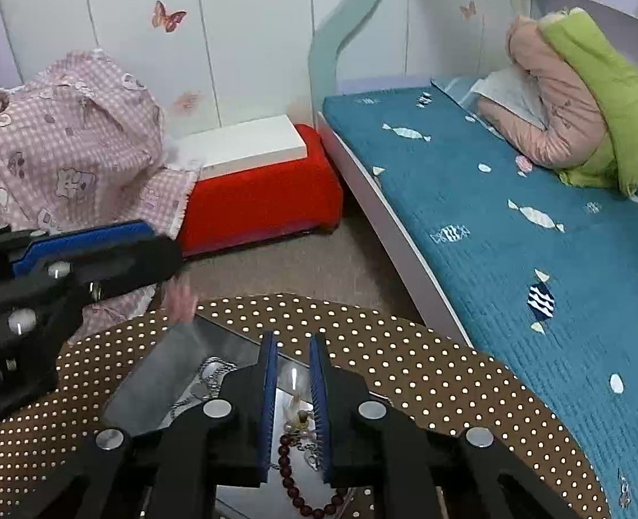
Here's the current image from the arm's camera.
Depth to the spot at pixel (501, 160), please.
975 millimeters
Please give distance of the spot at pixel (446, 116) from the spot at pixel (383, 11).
488 millimeters
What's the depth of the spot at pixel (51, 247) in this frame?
94 millimeters
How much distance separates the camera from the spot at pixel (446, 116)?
1174 millimeters
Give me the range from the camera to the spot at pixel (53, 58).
840 millimeters
